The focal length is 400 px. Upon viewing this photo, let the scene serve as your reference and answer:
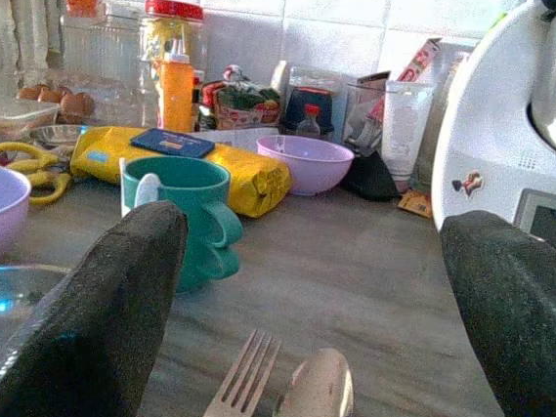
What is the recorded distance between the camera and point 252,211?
0.43 m

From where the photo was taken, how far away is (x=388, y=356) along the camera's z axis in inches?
11.08

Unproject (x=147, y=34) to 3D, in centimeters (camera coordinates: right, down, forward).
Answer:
(-24.2, -32.1, 71.0)

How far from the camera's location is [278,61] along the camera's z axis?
2.478 ft

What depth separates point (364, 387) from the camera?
9.92 inches

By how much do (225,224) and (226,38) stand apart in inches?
24.81

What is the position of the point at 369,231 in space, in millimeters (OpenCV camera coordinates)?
(111, 28, 480)

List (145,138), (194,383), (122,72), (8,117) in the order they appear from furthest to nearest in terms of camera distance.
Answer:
(122,72), (8,117), (145,138), (194,383)

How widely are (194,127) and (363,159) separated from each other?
280 millimetres

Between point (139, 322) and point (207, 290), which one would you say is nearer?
point (139, 322)

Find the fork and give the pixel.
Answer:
[241, 390]

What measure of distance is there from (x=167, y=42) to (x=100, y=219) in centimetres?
43.6

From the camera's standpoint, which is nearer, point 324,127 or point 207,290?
point 207,290

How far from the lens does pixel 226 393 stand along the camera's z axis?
0.23 m

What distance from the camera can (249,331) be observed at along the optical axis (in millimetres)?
283

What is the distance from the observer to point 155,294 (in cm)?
7.9

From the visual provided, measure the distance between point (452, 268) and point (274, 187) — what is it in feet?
1.21

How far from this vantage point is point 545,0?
412 mm
